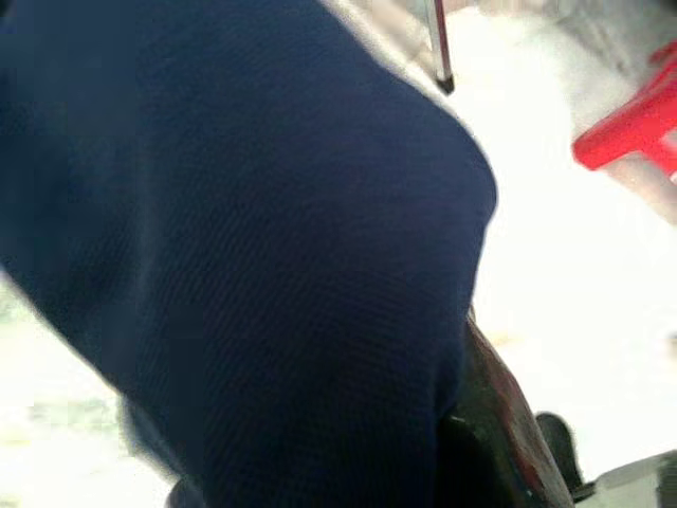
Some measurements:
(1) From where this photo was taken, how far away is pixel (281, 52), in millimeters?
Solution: About 63mm.
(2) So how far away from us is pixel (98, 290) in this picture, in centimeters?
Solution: The depth is 7.1cm.
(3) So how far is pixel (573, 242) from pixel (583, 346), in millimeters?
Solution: They're about 170mm apart.
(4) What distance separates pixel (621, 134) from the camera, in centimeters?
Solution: Pixel (621, 134) sits about 69.6cm away.
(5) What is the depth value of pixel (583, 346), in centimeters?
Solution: The depth is 68.4cm.
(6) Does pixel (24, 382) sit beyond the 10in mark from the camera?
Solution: Yes
